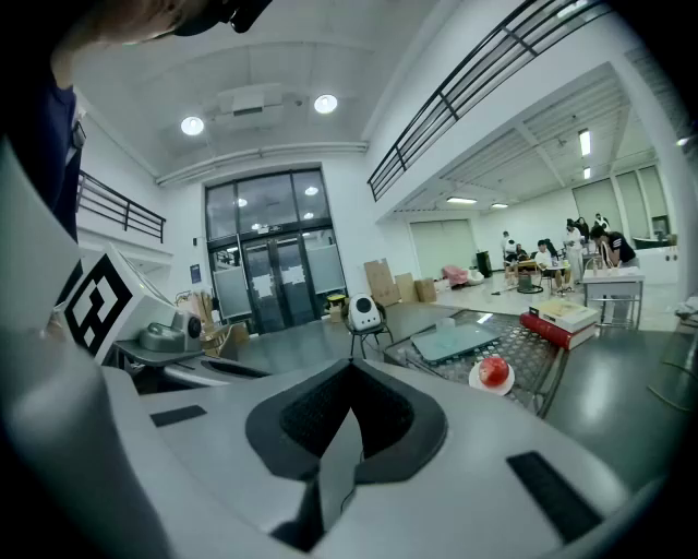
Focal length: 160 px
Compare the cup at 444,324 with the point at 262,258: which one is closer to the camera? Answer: The cup at 444,324.
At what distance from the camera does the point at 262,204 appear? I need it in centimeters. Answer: 407.8 centimeters.
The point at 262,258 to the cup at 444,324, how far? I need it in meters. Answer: 4.437 meters.
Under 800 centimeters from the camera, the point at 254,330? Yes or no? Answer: Yes.
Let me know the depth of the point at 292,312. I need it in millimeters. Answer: 4201 millimeters.
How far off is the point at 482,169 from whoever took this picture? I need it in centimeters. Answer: 255.6 centimeters.
